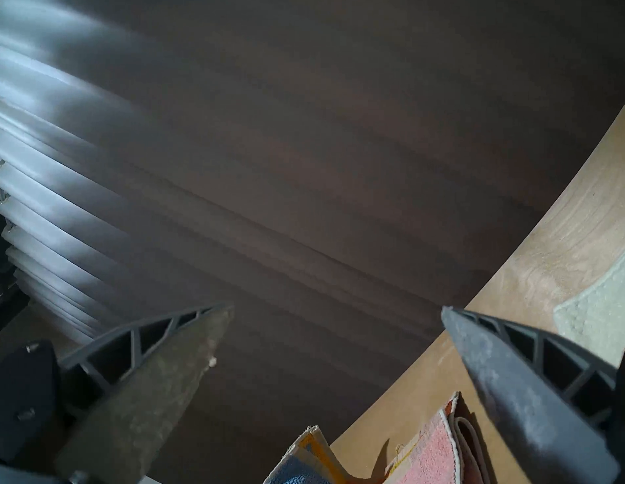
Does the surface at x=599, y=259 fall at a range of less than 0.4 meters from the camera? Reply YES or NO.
YES
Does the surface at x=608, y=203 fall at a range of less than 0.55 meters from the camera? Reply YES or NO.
YES
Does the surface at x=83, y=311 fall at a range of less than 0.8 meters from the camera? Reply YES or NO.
NO
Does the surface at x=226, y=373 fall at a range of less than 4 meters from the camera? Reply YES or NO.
YES
